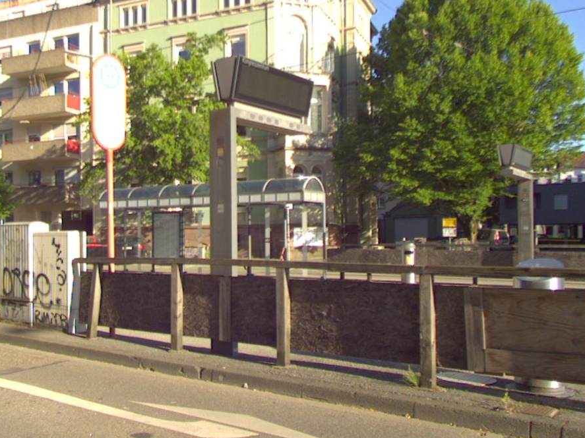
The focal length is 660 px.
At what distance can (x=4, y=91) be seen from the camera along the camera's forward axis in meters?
41.9

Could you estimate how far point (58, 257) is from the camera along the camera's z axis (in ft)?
27.6

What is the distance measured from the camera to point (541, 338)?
17.6 feet

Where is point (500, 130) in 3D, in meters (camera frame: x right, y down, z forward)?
(8.94, -3.77, 31.01)

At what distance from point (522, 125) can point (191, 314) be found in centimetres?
2738

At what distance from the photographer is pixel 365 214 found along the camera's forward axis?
138ft

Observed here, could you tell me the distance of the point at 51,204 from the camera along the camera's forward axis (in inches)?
1521

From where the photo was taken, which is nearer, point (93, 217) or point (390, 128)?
point (390, 128)

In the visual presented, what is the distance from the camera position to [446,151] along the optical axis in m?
30.2

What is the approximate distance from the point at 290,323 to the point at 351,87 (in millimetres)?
36324

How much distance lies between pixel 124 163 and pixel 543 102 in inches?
879

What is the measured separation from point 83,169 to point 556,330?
37675 mm

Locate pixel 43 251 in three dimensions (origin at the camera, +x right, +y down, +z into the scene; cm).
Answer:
(-340, 43, 859)

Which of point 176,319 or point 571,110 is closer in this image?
point 176,319

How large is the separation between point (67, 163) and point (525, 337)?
38.5 meters

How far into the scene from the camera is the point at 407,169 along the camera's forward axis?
35.5m

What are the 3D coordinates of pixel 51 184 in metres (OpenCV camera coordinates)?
(-15.51, -2.20, 40.53)

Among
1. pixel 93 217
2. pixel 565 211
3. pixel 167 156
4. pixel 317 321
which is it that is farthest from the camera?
pixel 565 211

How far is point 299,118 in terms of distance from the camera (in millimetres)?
8406

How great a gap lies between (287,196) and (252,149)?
505 inches

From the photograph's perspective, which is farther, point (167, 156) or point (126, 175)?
point (126, 175)

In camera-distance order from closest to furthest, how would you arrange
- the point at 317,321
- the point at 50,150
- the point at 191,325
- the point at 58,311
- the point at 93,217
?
the point at 317,321 < the point at 191,325 < the point at 58,311 < the point at 50,150 < the point at 93,217

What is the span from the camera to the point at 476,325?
18.6 ft
